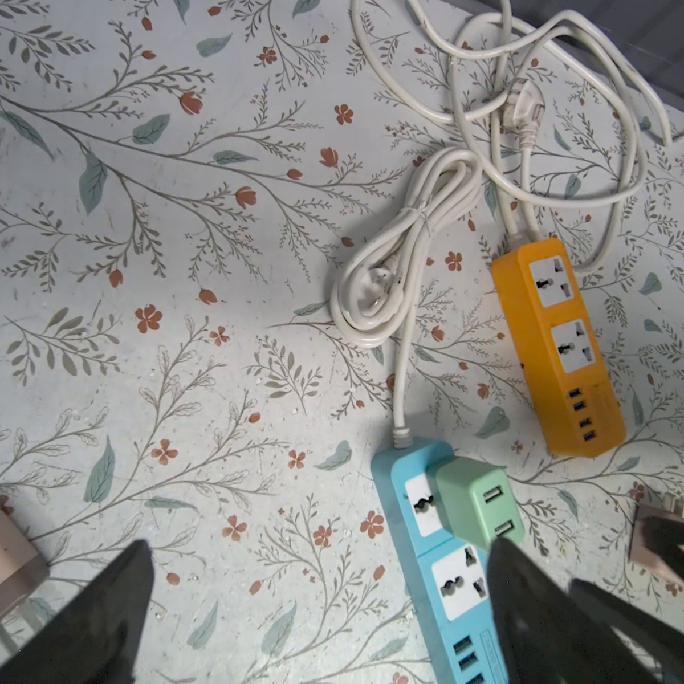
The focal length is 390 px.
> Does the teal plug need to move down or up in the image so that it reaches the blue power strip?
down
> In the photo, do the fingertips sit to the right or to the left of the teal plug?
left
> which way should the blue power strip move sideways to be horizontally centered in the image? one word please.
left
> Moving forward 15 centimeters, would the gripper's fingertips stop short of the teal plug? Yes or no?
no
